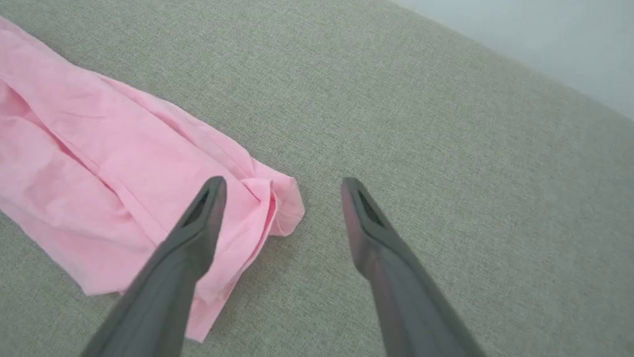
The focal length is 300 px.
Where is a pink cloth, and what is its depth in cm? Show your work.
Location: (91, 158)
Opposite edges: (36, 242), (130, 86)
Apparent size = √((130 - 36)² + (242 - 86)²) = 182 px
Real size ≈ 12.9 cm
Depth = focal length × real size / apparent size = 300 × 12.9 / 182 = 21.3 cm
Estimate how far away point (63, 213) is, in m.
0.191
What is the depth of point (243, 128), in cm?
25.2
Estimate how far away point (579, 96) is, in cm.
32.9
